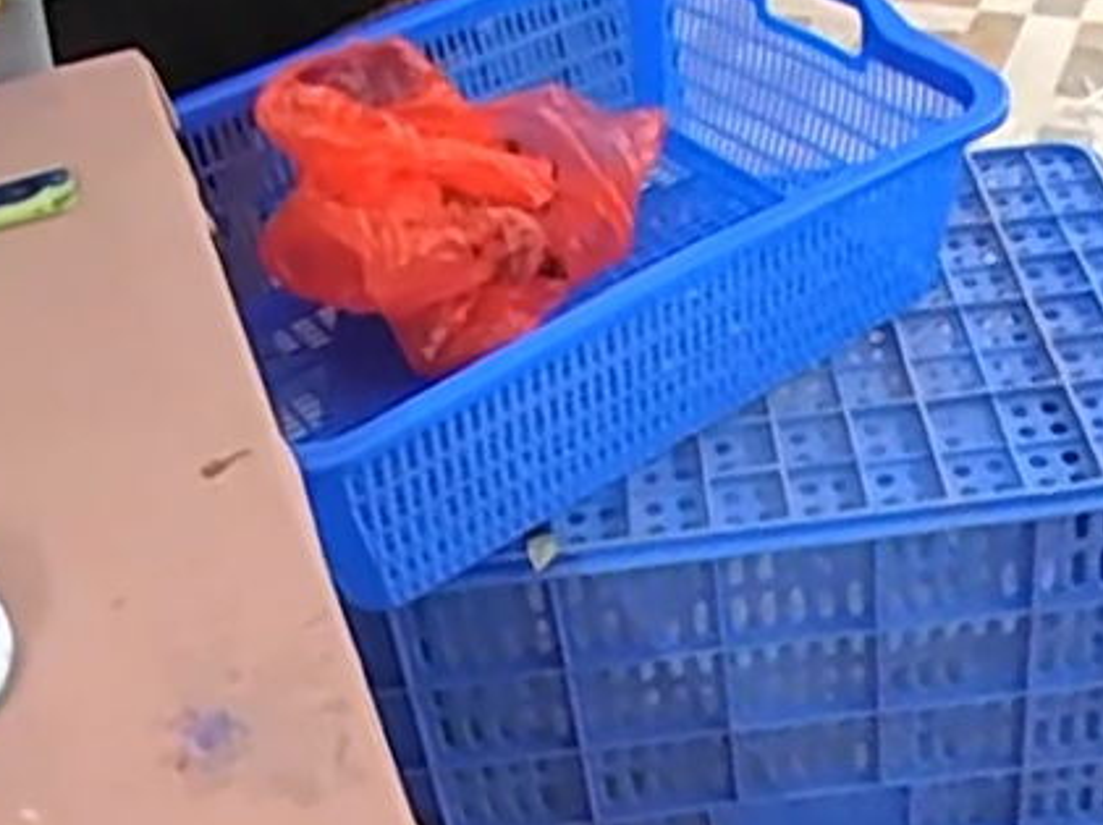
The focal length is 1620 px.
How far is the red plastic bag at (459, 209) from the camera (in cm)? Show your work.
Edge pixels: (255, 122), (664, 122)
Actual size ≈ 26.8 cm
Size in the image = 664 − 255 = 409 px
Distance from the camera = focal length × actual size / size in the image = 1620 × 26.8 / 409 = 106.2 cm
